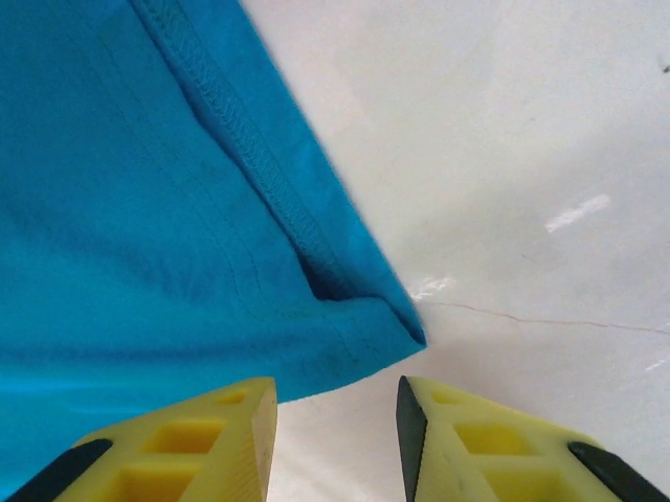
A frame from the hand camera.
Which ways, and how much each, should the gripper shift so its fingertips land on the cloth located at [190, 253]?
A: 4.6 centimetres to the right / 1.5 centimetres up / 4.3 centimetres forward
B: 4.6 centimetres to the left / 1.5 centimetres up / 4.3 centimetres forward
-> B
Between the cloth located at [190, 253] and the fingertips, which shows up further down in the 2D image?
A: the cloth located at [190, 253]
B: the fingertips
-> B
